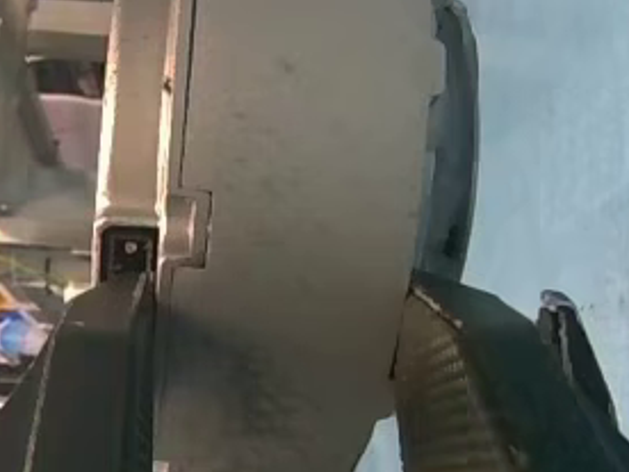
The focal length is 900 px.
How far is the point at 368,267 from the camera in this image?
0.093 metres

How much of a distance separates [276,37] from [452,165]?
0.031 meters

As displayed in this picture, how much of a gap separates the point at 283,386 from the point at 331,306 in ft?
0.037

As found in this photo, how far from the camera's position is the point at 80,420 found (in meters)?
0.068

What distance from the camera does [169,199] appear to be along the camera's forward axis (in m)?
0.088

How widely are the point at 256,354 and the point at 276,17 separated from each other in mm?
35

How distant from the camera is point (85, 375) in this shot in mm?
72

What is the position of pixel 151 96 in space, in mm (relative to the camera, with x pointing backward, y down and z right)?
(-104, -16, -19)

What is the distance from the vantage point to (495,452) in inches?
2.84

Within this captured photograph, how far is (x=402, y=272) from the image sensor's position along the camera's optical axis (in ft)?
0.306

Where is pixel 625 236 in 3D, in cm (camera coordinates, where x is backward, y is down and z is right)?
(-31.8, -0.1, 10.1)

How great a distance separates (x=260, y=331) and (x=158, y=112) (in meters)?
0.029

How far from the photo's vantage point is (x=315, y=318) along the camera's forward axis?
94 millimetres

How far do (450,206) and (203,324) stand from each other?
3.5 cm

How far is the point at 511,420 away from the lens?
0.239 feet

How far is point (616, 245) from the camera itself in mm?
325

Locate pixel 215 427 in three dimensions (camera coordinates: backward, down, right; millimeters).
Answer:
(-101, 21, -11)
